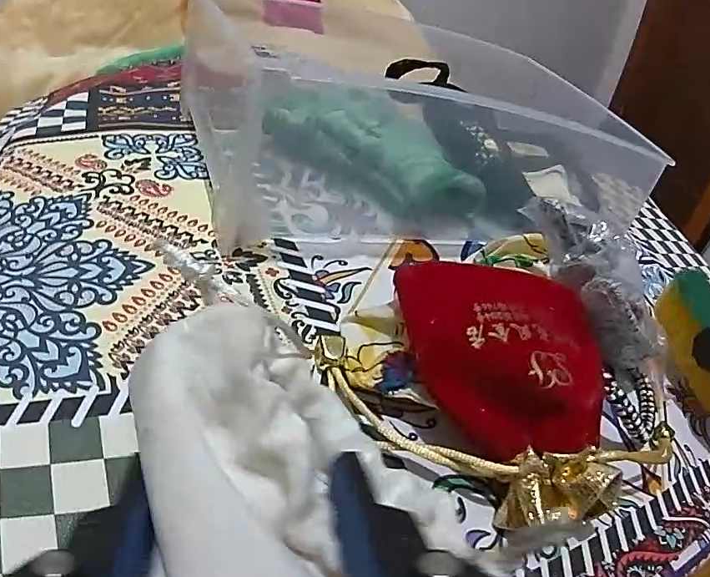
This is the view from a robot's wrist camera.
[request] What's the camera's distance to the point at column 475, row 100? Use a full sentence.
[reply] The estimated depth of the point at column 475, row 100 from the camera is 7.4 inches.
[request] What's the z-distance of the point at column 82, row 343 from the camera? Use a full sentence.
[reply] The point at column 82, row 343 sits 5.6 inches from the camera.
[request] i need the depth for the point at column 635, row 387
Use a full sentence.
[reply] From the lens, the point at column 635, row 387 is about 8.1 inches away.
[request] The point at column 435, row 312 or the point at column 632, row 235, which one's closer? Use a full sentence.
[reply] Weighing the point at column 632, row 235 against the point at column 435, row 312 for camera distance, the nearer is the point at column 435, row 312.
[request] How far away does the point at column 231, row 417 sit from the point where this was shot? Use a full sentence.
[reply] Judging by eye, the point at column 231, row 417 is 4.5 inches from the camera.
